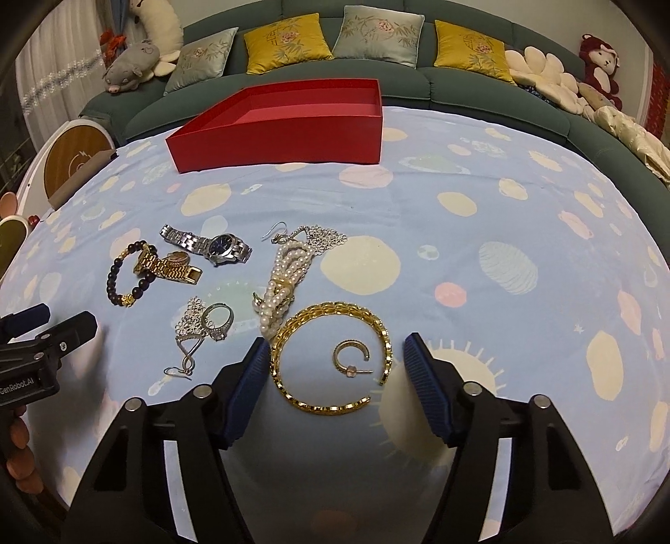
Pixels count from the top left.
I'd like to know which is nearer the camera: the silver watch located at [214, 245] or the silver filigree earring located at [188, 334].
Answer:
The silver filigree earring.
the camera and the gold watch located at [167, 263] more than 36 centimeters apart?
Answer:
No.
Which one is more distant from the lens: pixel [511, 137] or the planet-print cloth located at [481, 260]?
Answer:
Pixel [511, 137].
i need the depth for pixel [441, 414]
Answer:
6.8 centimeters.
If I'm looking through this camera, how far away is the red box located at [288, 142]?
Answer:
22.5 centimeters.
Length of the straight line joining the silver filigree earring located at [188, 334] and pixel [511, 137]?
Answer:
48.4 centimeters.
